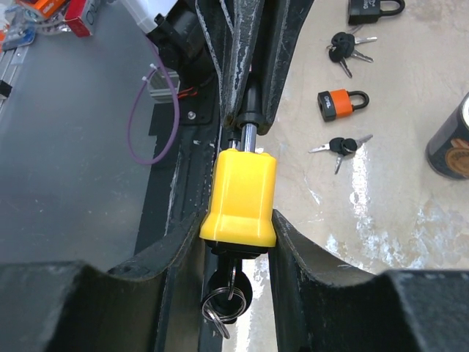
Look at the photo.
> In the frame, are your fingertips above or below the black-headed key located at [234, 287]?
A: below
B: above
B
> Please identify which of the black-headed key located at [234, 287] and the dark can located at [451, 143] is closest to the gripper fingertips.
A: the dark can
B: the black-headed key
B
